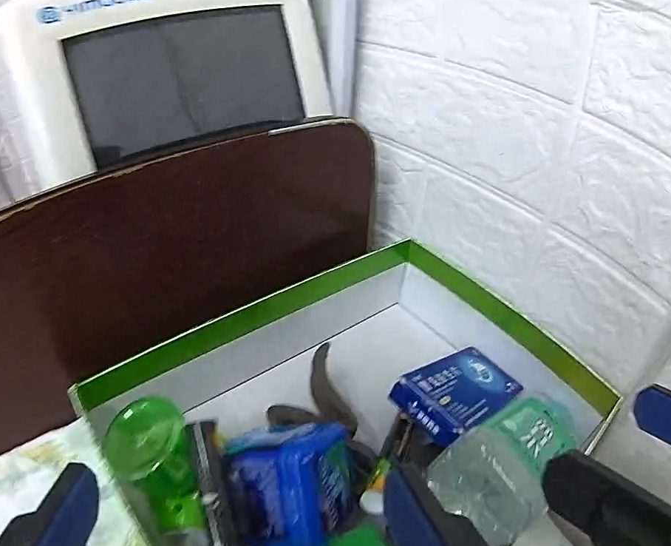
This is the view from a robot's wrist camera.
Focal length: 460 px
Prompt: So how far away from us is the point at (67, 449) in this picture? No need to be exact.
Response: 24 centimetres

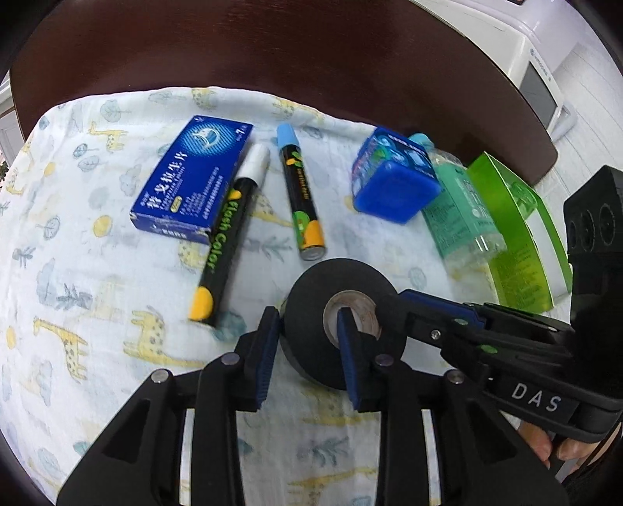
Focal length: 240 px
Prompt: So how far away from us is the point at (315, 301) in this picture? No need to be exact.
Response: 12 centimetres

